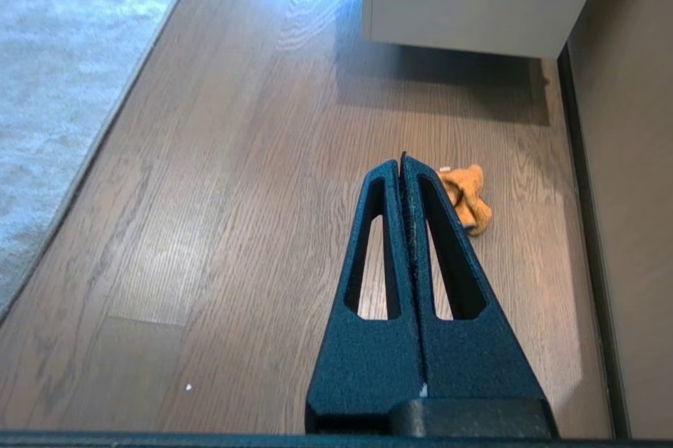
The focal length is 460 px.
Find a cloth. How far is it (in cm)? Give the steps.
Pixel: (468, 196)
Edges: (458, 168), (486, 228)
Span in pixels = √((486 - 458)² + (228 - 168)²) = 66 px
True span ≈ 11.4 cm
Depth = focal length · true span / span in pixels = 460 · 11.4 / 66 = 79.5 cm
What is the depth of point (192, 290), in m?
0.734
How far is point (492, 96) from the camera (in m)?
0.981
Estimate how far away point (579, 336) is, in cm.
71.0
